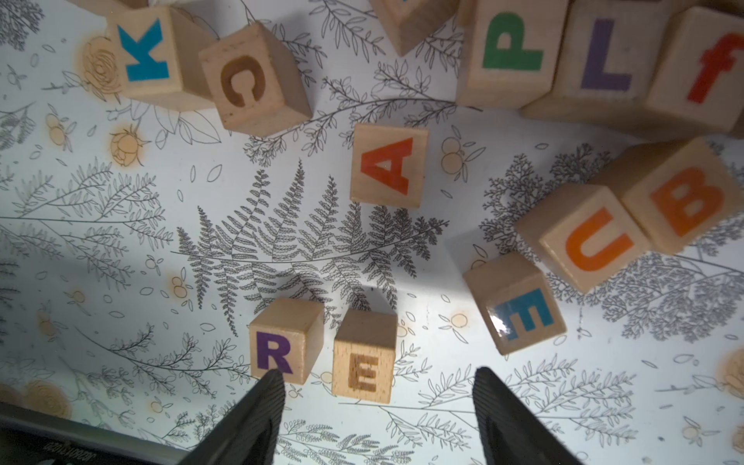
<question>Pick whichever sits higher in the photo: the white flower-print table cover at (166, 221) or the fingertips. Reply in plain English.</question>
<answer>In the photo, the white flower-print table cover at (166, 221) appears higher than the fingertips.</answer>
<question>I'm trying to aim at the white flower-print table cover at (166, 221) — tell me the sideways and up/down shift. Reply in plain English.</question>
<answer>For the TCP to aim directly at the white flower-print table cover at (166, 221), the required in-plane correction is 12.6 centimetres left and 2.5 centimetres up.</answer>
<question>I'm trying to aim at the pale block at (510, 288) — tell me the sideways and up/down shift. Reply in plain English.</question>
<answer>For the TCP to aim directly at the pale block at (510, 288), the required in-plane correction is 5.5 centimetres right and 2.0 centimetres up.</answer>
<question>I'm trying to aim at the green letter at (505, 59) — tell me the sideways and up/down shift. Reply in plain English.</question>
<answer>For the TCP to aim directly at the green letter at (505, 59), the required in-plane correction is 4.5 centimetres right and 9.8 centimetres up.</answer>
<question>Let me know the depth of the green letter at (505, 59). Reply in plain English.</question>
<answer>Seen from the camera, the green letter at (505, 59) lies at a depth of 9.2 centimetres.</answer>
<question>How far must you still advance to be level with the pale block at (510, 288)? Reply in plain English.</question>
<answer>Along where the gripper points, the separation between its tips and the pale block at (510, 288) is 2.6 centimetres.</answer>
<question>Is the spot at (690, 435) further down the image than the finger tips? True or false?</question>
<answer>True.</answer>
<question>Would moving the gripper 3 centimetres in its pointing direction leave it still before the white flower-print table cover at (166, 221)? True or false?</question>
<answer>True</answer>
